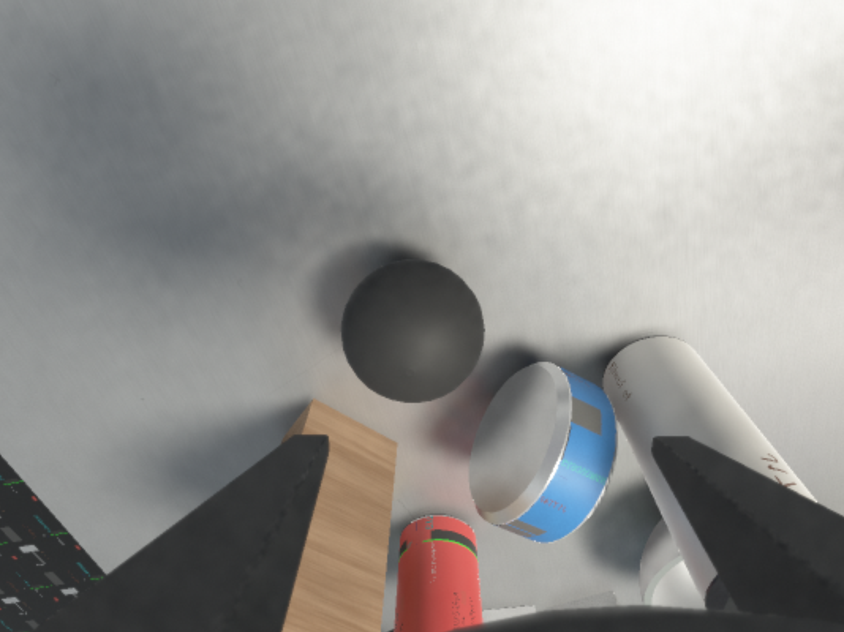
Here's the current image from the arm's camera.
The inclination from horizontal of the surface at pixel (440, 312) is 50°.
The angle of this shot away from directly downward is 29°.
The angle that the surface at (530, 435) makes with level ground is 90°.
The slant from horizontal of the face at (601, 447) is 51°.
